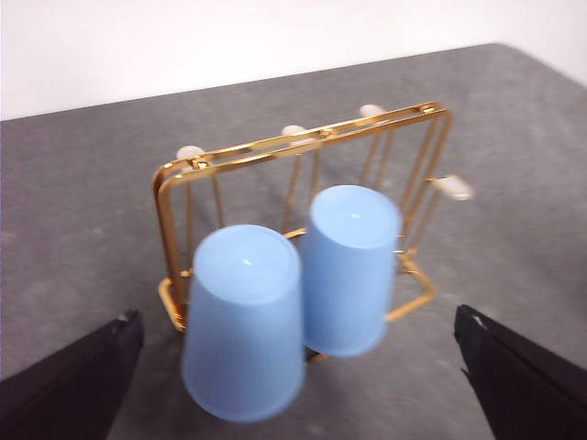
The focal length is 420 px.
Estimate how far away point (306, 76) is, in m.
0.69
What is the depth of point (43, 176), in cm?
45.5
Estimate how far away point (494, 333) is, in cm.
10.2
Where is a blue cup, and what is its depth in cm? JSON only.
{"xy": [243, 367], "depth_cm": 23.4}
